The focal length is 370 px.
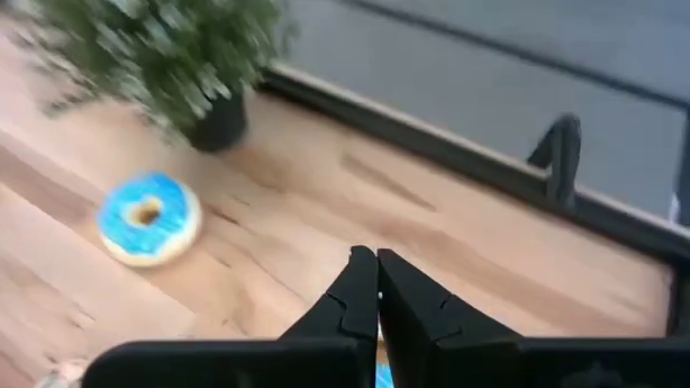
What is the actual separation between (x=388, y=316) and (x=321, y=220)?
0.240 metres

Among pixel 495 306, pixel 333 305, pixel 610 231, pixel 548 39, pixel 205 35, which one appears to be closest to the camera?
pixel 333 305

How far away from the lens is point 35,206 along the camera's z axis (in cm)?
33.6

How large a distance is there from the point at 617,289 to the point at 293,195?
27.8 centimetres

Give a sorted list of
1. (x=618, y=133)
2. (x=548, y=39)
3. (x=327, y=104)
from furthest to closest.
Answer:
(x=548, y=39)
(x=618, y=133)
(x=327, y=104)

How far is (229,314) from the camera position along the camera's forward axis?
28.5cm

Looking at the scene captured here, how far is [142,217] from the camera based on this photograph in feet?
0.992

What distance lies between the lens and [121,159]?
1.188ft

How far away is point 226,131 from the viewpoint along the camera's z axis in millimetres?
344

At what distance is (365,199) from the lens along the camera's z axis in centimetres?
33.5

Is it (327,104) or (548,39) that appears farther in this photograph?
(548,39)

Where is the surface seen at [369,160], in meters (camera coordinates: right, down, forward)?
(0.023, -0.033, 0.357)

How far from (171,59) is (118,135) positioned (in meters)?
0.199

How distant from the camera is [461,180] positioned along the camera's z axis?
0.344 m

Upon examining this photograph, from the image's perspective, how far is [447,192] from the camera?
337 millimetres

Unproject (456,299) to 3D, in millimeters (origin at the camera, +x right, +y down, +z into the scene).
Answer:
(22, 21, 73)

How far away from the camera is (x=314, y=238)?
316mm

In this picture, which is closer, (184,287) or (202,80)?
(202,80)

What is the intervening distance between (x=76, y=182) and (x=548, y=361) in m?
0.421

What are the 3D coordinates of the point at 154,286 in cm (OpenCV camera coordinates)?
(-15.7, 7.6, 29.7)

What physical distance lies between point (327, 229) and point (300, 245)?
0.027 meters

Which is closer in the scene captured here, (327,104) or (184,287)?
(184,287)

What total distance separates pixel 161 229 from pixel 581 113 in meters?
1.121
